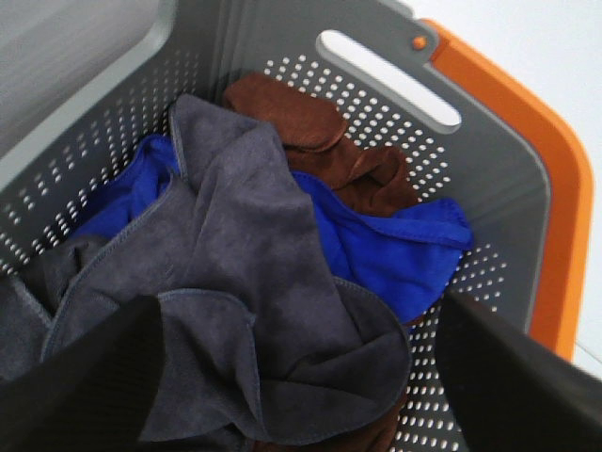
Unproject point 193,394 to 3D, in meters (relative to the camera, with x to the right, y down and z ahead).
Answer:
(-0.059, 0.105, 0.262)

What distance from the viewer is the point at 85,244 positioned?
0.923ft

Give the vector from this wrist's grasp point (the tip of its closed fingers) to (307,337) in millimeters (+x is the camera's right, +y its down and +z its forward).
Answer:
(5, 55, 184)

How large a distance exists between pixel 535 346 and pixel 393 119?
0.908 ft

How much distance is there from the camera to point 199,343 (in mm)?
278

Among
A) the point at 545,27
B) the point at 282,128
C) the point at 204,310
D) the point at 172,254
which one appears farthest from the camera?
the point at 545,27

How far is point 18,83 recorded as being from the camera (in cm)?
35.1

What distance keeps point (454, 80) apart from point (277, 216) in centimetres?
14.6

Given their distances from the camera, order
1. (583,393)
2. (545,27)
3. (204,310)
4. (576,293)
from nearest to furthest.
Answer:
(583,393) < (576,293) < (204,310) < (545,27)

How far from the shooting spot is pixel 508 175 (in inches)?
12.63

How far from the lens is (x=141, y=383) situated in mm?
105

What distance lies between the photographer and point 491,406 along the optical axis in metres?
0.093

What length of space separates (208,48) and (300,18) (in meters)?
0.067

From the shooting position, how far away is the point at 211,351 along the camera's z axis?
0.910 ft

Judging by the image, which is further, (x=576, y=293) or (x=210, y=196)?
(x=210, y=196)

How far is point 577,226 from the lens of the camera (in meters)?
0.256

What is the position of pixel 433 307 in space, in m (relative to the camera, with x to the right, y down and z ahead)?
(0.100, 0.076, 0.349)

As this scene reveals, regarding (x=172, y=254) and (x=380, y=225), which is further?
(x=380, y=225)

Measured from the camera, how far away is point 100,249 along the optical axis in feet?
0.923

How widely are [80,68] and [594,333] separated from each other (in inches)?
21.77

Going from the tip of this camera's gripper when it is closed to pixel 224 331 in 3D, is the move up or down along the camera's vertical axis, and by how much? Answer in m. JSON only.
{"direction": "down", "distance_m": 0.042}

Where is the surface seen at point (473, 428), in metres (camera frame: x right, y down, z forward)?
(0.038, 0.048, 0.102)

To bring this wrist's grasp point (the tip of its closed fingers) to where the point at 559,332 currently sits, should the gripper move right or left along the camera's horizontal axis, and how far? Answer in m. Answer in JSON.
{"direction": "right", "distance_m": 0.126}

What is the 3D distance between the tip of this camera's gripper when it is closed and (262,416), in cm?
17.3

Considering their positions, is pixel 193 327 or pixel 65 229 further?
pixel 65 229

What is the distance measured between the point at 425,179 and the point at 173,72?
208 mm
